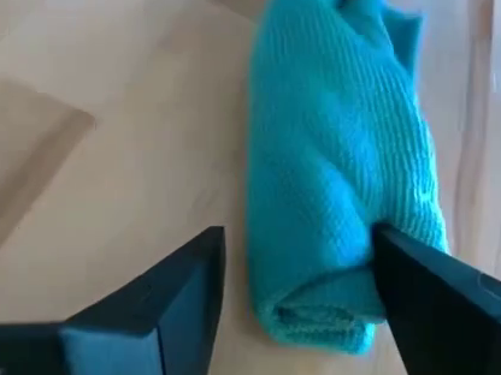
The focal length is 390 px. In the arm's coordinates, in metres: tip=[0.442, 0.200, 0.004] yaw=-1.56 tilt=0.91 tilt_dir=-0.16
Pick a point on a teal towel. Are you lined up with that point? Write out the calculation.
Teal towel: pixel (343, 156)
Going straight down, the gripper lands at: (299, 241)
Error right in the picture: about 0.006 m
Error up in the picture: about 0.016 m
Picture right, in the arm's axes = (cos(yaw), sin(yaw)) = (cos(-1.56), sin(-1.56)) = (0.011, -1.000)
Picture up, in the arm's axes = (-sin(yaw), cos(yaw)) = (1.000, 0.011)
Move = error right * picture right + error up * picture up = 0.006 * (0.011, -1.000) + 0.016 * (1.000, 0.011) = (0.016, -0.006) m
New position = tip + move = (0.442, 0.200) + (0.016, -0.006) = (0.458, 0.194) m
Length of the move = sqrt(0.016^2 + (-0.006)^2) = 0.017 m
Lined up (within 0.02 m)? 0.017 < 0.02, so yes
